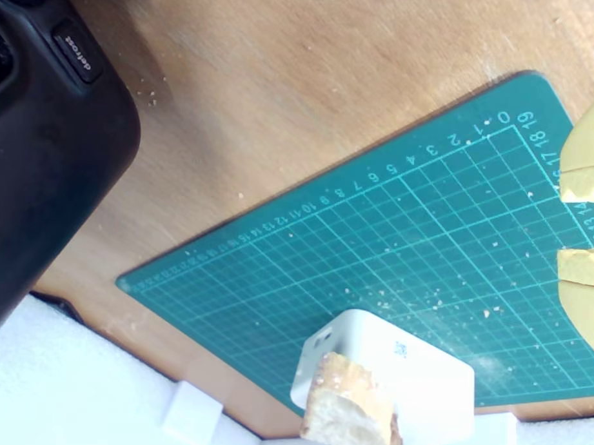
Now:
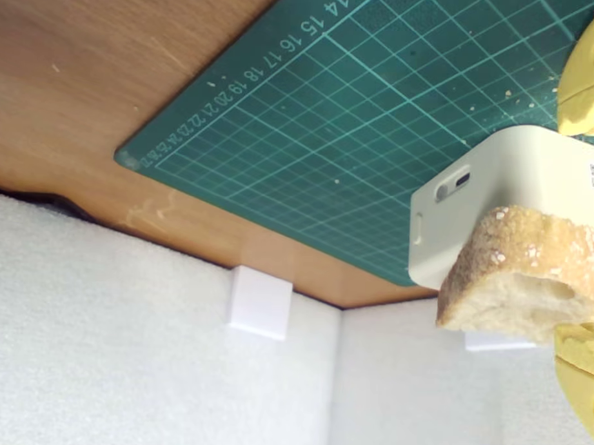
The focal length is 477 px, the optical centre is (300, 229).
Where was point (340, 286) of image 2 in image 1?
[264, 416]
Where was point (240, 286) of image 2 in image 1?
[178, 398]
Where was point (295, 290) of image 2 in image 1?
[224, 412]
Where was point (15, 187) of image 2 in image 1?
[38, 289]
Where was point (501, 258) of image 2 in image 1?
[321, 381]
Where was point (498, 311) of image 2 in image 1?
[336, 426]
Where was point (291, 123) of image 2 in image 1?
[230, 282]
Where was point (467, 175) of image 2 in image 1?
[330, 333]
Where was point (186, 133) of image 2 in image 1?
[166, 276]
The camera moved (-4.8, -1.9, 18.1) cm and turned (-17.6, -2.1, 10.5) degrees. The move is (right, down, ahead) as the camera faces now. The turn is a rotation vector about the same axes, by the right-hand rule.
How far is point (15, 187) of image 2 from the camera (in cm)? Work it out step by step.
Match in image 1: (38, 289)
Lens distortion: small
Corrected for the turn = (38, 289) rotated by (17.6, 2.1, -10.5) degrees = (63, 187)
Disparity in x = 63 - 15 = 48 px
Pixels from centre = 63 - 300 = -237 px
Depth = (focal length * move right - pixels from centre * move ahead) / disparity = (477 * (-4.8) - (-237) * 18.1) / 48 = (-2289.6 - (-4289.7)) / 48 = 2000.1 / 48 = 41.7 cm
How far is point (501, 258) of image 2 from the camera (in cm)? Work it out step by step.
Match in image 1: (321, 381)
Lens distortion: small
Corrected for the turn = (321, 381) rotated by (17.6, 2.1, -10.5) degrees = (350, 223)
Disparity in x = 350 - 501 = -151 px
Pixels from centre = 350 - 300 = 50 px
Depth = (focal length * move right - pixels from centre * move ahead) / disparity = (477 * (-4.8) - 50 * 18.1) / (-151) = (-2289.6 - 905) / (-151) = -3194.6 / (-151) = 21.2 cm
